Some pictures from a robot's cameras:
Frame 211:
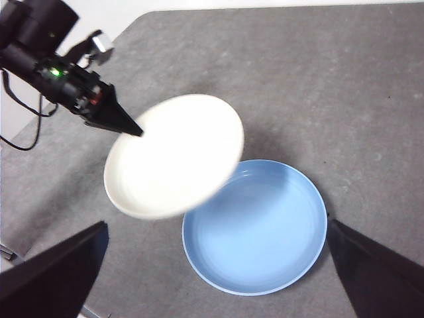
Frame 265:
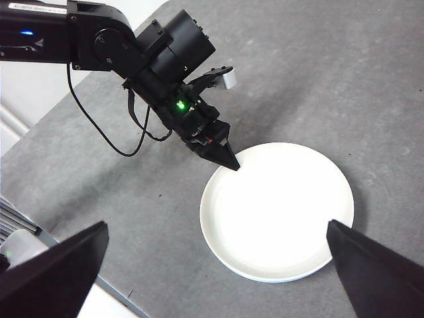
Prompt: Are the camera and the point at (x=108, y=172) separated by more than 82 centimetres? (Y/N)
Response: N.

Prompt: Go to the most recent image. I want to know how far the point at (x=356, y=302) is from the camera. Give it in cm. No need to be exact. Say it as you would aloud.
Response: Ten centimetres.

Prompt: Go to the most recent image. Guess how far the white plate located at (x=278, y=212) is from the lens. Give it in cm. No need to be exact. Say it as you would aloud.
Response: Forty-three centimetres.

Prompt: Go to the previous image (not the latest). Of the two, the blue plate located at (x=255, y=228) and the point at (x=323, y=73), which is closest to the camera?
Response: The blue plate located at (x=255, y=228).

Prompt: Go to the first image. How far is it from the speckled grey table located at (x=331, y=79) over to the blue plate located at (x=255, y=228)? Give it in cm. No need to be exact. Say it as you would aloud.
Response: Thirty-two centimetres.

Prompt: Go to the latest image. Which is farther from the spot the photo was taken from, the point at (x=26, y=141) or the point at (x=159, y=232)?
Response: The point at (x=26, y=141).

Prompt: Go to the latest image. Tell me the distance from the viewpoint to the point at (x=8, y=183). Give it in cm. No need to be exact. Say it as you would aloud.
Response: Sixty-six centimetres.

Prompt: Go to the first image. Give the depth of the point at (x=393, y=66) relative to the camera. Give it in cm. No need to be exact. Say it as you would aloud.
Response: Fifty-three centimetres.

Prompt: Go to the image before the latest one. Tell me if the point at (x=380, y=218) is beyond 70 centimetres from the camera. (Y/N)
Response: N.

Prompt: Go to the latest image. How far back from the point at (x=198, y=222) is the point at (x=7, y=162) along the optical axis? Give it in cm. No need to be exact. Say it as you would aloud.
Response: Twenty-five centimetres.

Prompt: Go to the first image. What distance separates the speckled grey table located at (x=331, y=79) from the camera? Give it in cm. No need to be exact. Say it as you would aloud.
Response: Fifty-six centimetres.

